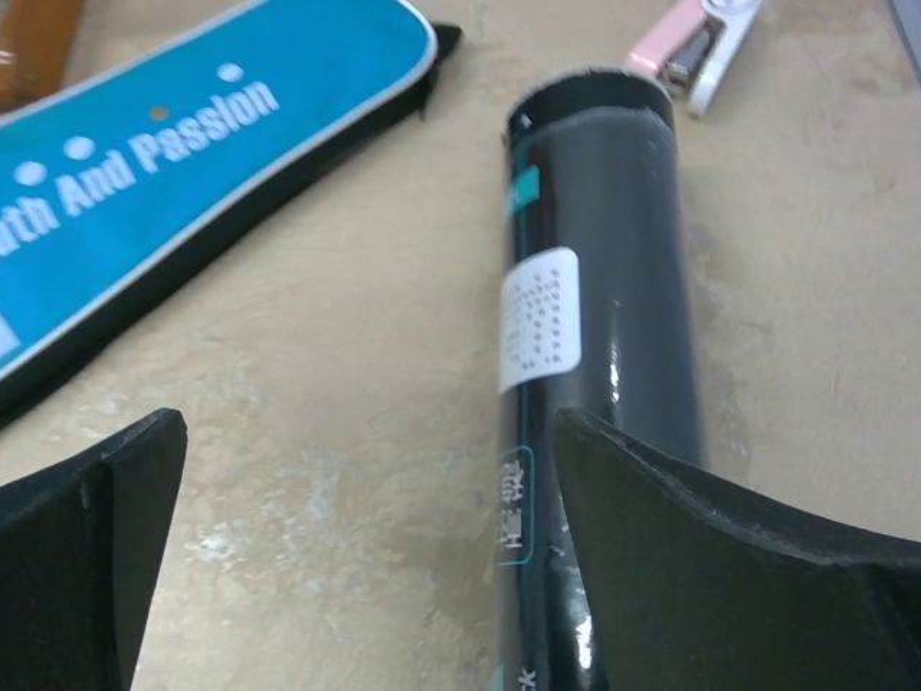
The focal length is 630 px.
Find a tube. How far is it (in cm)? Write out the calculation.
Pixel: (597, 339)
Edge pixels: (499, 378), (695, 382)
Size in pixels = √((695 − 499)² + (382 − 378)²) = 196 px
Actual size ≈ 5.9 cm
Distance = focal length × actual size ÷ size in pixels = 630 × 5.9 ÷ 196 = 19.0 cm
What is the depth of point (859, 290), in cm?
24.8
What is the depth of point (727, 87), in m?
0.297
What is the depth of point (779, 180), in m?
0.272
